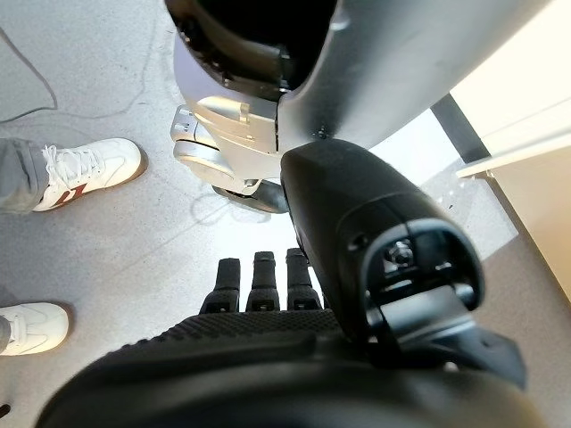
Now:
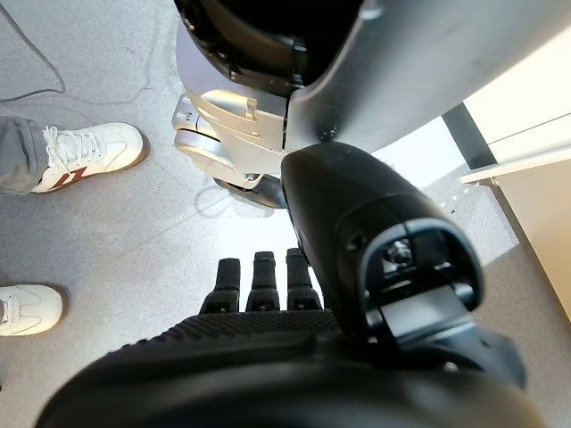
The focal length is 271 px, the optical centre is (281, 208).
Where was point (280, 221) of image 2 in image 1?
[280, 224]
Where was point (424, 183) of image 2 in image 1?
[421, 179]
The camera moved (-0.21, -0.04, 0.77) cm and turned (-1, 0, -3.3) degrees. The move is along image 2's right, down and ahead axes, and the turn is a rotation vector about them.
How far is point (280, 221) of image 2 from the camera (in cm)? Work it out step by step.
In image 1: (280, 224)
Lens distortion: small
With the camera's turn undone = (280, 224) rotated by (1, 0, 3.3) degrees = (279, 219)
Shift in y = 219 − 221 = -2 px, too small to triangulate
Depth by eye ≈ 85.0 cm
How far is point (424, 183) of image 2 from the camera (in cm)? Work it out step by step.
In image 1: (421, 179)
Lens distortion: small
With the camera's turn undone = (421, 179) rotated by (1, 0, 3.3) degrees = (423, 182)
Shift in x = 423 − 424 = -1 px, too small to triangulate
Depth by eye ≈ 82.3 cm
